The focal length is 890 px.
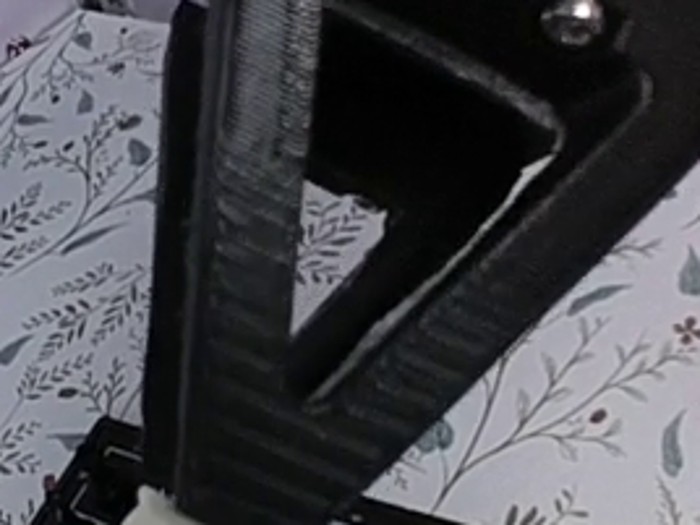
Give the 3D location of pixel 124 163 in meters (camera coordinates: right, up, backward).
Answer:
(-0.135, 0.060, -0.522)

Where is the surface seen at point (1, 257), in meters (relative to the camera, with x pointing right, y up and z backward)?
(-0.198, 0.004, -0.480)

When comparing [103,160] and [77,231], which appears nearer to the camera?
[77,231]

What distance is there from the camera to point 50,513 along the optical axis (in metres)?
0.339

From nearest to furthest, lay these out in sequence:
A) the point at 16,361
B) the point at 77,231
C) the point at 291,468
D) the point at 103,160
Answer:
the point at 291,468 < the point at 16,361 < the point at 77,231 < the point at 103,160

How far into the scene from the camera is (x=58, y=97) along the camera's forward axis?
590mm

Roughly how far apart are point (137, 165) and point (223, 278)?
0.451 m

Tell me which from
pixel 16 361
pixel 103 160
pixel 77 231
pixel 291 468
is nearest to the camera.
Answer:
pixel 291 468

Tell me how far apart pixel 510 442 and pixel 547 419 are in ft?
0.063

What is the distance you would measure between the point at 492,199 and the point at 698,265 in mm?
326

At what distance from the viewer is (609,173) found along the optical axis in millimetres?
91

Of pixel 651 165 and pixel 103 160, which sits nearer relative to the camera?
pixel 651 165

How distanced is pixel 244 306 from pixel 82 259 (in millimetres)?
405

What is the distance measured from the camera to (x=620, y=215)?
0.092 m

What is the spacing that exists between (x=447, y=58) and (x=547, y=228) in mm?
24

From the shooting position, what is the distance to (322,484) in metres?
0.088

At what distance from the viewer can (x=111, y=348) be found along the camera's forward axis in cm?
41.9

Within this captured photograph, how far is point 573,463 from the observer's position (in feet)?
1.123

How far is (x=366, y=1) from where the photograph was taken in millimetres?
99

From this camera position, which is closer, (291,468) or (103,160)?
(291,468)

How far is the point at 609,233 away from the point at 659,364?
29.9cm

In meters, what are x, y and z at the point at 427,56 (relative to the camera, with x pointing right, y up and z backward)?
(0.009, 0.024, -0.101)

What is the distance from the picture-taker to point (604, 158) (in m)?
0.091
